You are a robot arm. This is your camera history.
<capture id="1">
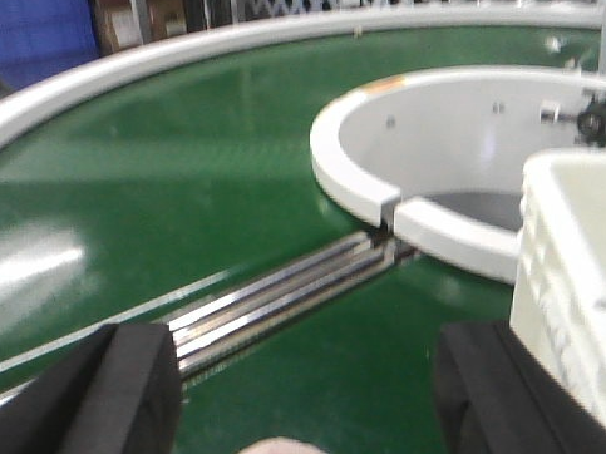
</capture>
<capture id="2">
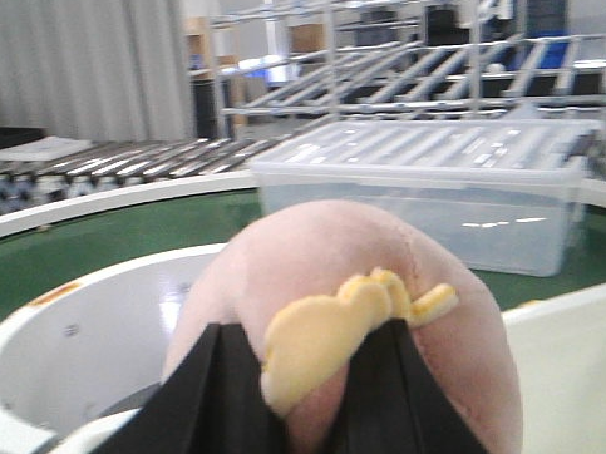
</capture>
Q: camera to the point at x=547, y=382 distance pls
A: 42 centimetres
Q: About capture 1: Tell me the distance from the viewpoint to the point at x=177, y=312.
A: 61 centimetres
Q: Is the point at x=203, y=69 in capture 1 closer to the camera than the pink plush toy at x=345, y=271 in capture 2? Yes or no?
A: no
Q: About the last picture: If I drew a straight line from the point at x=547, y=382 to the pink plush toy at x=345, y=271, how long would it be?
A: 35 centimetres
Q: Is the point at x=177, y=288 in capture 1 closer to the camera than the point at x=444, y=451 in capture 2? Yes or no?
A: no
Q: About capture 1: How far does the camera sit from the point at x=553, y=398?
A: 13 centimetres
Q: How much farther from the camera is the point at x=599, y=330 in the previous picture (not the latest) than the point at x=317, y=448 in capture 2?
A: 14 centimetres
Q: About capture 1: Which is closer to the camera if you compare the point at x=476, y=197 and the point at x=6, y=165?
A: the point at x=6, y=165
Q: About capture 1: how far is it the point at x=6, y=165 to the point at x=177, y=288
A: 44 centimetres
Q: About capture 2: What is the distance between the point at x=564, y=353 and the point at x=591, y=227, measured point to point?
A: 78 centimetres
